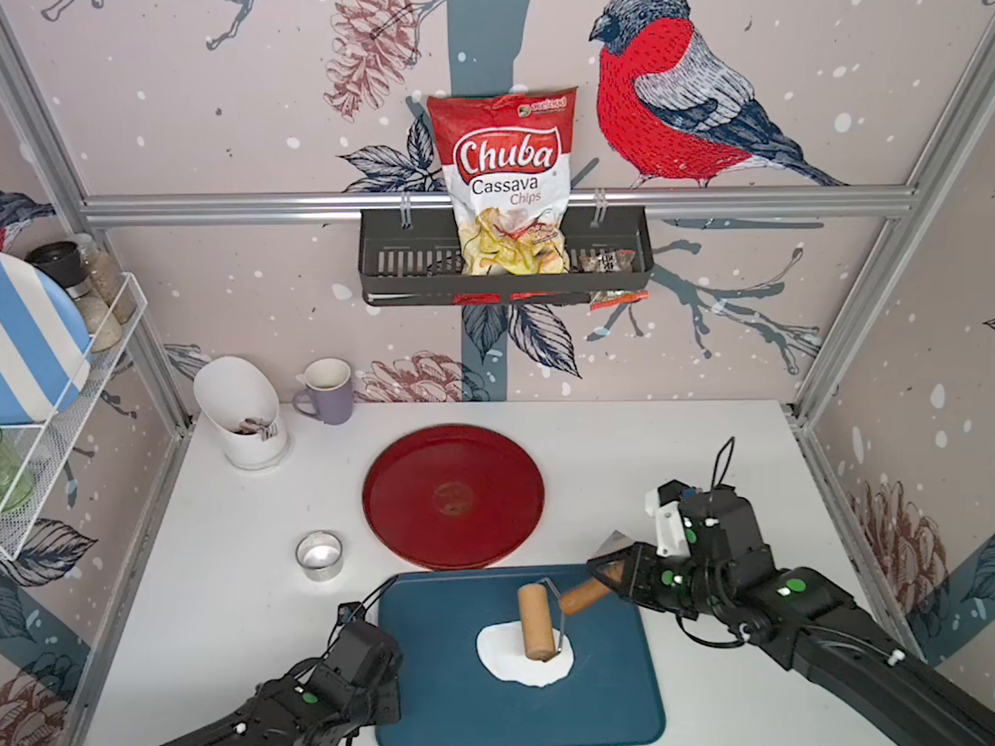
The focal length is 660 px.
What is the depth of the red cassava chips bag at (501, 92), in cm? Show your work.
True size ~ 18.5 cm
Opposite edges: (426, 97), (576, 86)
Size in pixels = sqrt((576 - 426)**2 + (97 - 86)**2) = 150 px
Depth = focal length * true size / size in pixels = 660 * 18.5 / 150 = 81.4 cm
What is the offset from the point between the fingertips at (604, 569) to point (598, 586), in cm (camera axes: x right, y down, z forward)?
-1.3, 1.7, -2.6
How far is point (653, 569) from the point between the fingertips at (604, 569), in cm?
10.5
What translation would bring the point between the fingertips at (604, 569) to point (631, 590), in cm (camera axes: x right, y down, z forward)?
0.4, 0.5, -11.2
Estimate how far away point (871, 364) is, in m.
1.09
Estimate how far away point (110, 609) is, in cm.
104.1
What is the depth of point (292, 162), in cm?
92.4
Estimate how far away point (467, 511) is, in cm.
110.5
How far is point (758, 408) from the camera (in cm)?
123.9
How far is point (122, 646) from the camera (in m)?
0.95
